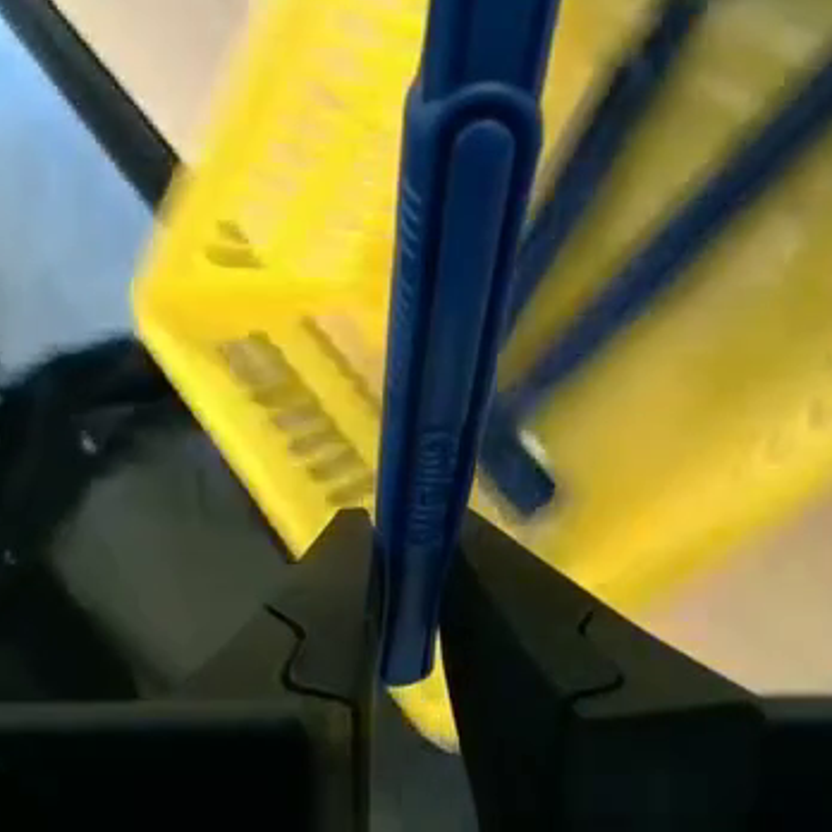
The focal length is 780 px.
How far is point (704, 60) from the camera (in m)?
0.133
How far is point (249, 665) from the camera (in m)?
0.063
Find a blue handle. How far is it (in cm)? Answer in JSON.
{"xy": [472, 106], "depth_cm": 5.8}
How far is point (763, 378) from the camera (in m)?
0.137
